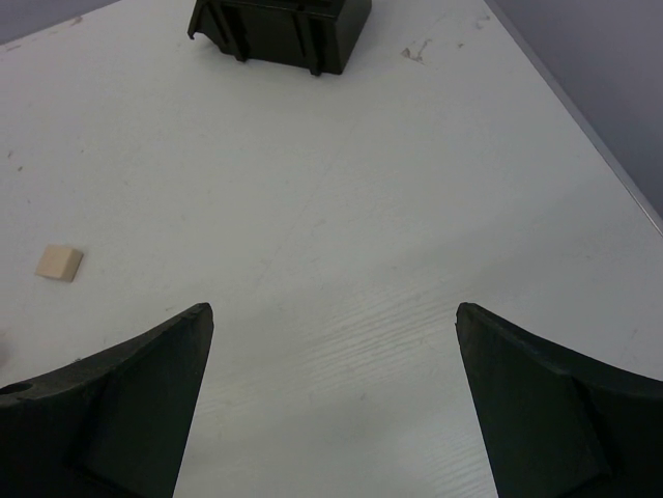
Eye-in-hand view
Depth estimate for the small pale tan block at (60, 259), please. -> about 365mm
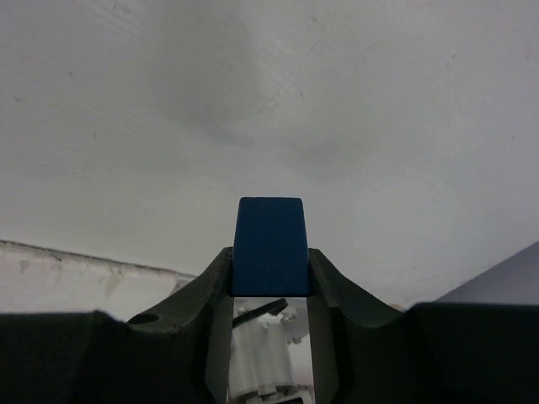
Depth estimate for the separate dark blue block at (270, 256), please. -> about 123mm
